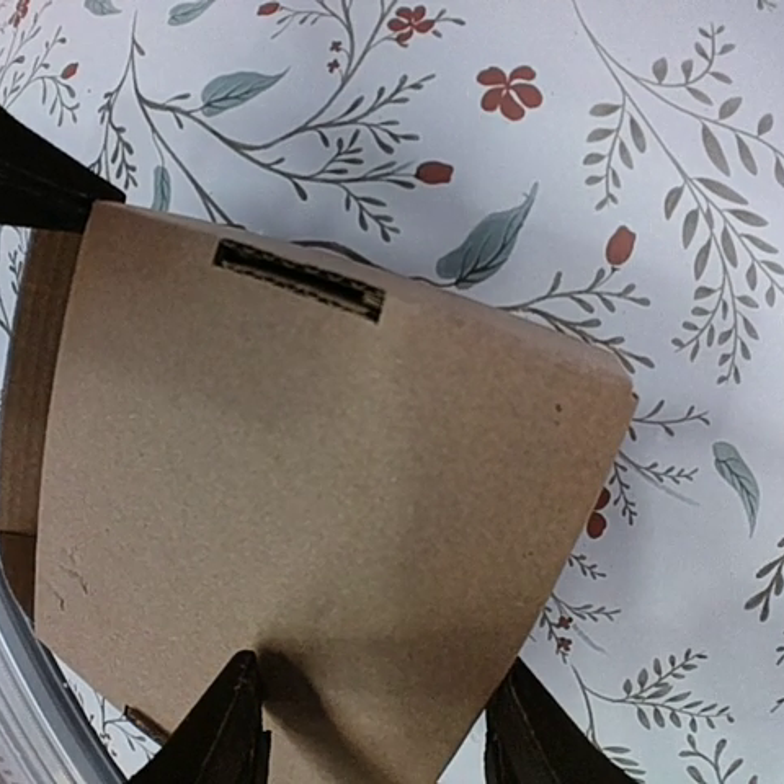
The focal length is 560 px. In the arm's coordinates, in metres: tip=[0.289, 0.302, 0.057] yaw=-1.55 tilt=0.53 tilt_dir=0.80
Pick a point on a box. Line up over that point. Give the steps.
Box: at (311, 458)
Spot straight below the gripper: (373, 676)
Offset right in the picture ≈ -0.005 m
Offset up in the picture ≈ 0.043 m
Picture right, in the arm's axes = (cos(yaw), sin(yaw)) = (cos(-1.55), sin(-1.55)) = (0.021, -1.000)
Picture up, in the arm's axes = (-sin(yaw), cos(yaw)) = (1.000, 0.021)
Move = offset right × picture right + offset up × picture up = -0.005 × (0.021, -1.000) + 0.043 × (1.000, 0.021) = (0.043, 0.006) m
New position = tip + move = (0.289, 0.302) + (0.043, 0.006) = (0.332, 0.308) m
Length of the move = √(0.043² + 0.006²) = 0.043 m
Already lined up (within 0.02 m)? 0.043 ≥ 0.02, so no
